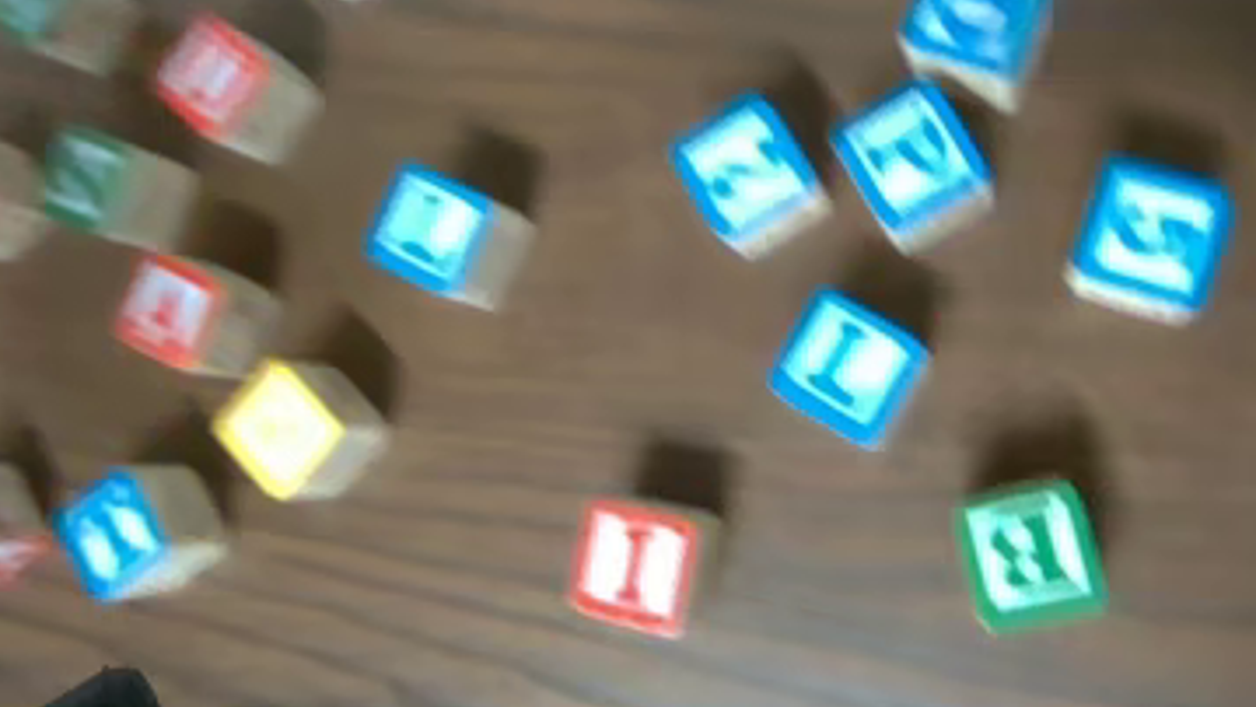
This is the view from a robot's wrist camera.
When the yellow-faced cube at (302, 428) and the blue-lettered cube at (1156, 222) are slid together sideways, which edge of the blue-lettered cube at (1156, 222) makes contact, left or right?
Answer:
left
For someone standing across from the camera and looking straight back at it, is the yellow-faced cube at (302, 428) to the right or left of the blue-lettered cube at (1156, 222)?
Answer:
right
